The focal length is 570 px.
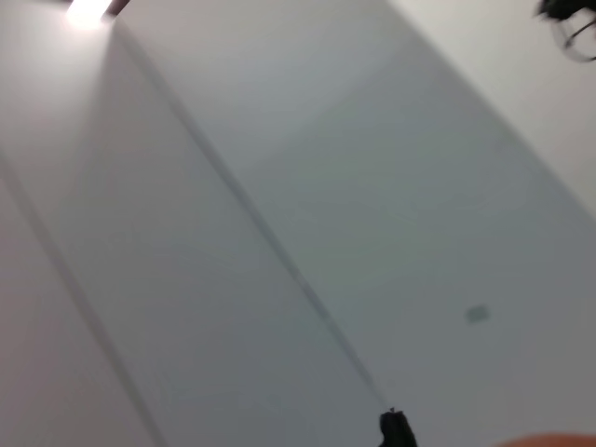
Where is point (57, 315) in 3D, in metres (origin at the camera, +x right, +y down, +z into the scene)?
(-0.231, 0.088, 0.564)

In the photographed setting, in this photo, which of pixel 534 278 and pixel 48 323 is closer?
pixel 48 323

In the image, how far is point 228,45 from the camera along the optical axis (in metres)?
1.040

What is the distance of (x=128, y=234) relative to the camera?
71.8 centimetres

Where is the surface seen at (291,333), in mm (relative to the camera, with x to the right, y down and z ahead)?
(0, 156, 825)

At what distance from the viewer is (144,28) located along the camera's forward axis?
44.54 inches

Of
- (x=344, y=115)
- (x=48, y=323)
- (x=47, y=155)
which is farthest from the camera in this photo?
(x=344, y=115)

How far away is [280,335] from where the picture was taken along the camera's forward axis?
801mm

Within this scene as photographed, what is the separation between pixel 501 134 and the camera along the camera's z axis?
820mm

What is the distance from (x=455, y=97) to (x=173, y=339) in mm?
537

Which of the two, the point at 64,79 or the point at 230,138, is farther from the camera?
the point at 230,138

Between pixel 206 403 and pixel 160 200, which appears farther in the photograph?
pixel 160 200

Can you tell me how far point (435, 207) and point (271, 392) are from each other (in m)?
0.366

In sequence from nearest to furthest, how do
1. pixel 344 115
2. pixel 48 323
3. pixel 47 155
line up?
pixel 48 323 < pixel 47 155 < pixel 344 115

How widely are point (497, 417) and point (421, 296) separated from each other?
195mm

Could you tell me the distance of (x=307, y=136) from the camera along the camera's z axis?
0.958 m

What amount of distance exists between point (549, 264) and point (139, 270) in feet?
1.783

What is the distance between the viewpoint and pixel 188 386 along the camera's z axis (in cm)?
62.3

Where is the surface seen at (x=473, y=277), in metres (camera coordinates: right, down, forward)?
(0.262, 0.073, 0.823)

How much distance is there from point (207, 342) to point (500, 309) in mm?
413

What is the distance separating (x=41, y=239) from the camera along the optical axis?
61.3cm

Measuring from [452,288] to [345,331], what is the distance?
0.182 m

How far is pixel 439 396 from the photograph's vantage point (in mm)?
838
